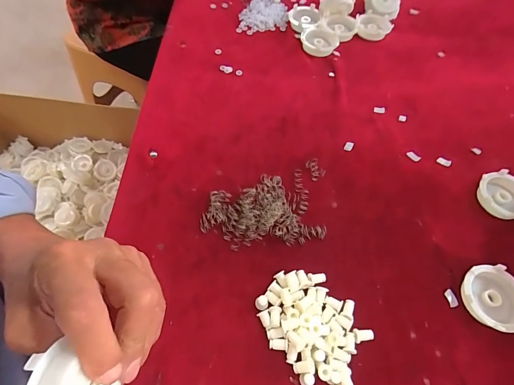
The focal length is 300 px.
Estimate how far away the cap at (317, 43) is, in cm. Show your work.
Edges: (300, 41), (339, 41)
Physical span: about 6.1 cm
Span in pixels = 339 - 300 = 39 px
Depth = focal length * physical span / span in pixels = 300 * 6.1 / 39 = 46.9 cm
